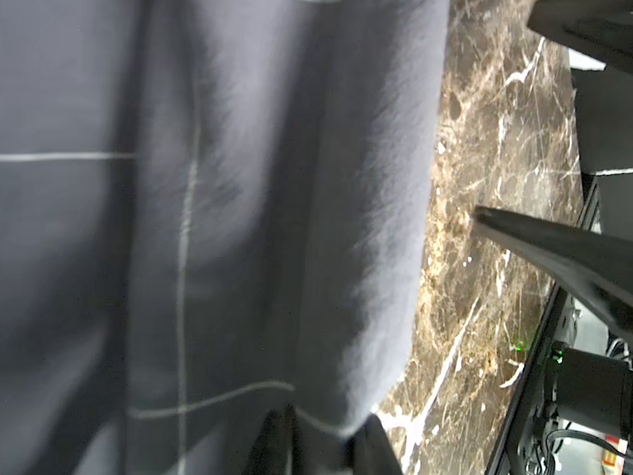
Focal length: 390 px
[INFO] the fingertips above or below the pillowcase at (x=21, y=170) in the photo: below
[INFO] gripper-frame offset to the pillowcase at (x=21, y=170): 6cm left / 6cm up / 1cm forward
